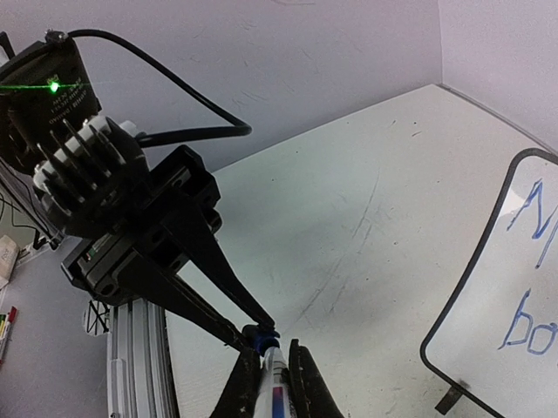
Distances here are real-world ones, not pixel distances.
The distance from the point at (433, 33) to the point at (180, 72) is 594 millimeters.
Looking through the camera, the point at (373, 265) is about 362 millimeters away.
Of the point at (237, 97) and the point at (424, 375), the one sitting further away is the point at (237, 97).
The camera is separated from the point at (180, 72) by 497 millimeters.
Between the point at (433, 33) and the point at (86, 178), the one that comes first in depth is the point at (86, 178).
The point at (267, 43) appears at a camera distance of 509 millimeters.
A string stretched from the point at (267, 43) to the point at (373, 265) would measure 436 millimeters.
